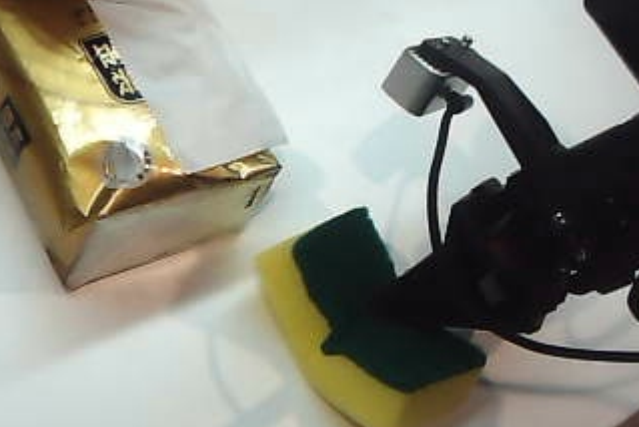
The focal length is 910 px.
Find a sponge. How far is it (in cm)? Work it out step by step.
Pixel: (391, 375)
Opposite edges: (291, 239), (436, 416)
Span in the image = sqrt((436 - 291)**2 + (416 - 239)**2) = 229 px
Physical span ~ 9.9 cm
Distance = focal length * physical span / span in the image = 910 * 9.9 / 229 = 39.3 cm
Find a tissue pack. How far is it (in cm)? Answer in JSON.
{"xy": [111, 195], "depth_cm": 37.1}
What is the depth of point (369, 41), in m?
0.563
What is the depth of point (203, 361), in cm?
40.3
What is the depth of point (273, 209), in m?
0.465
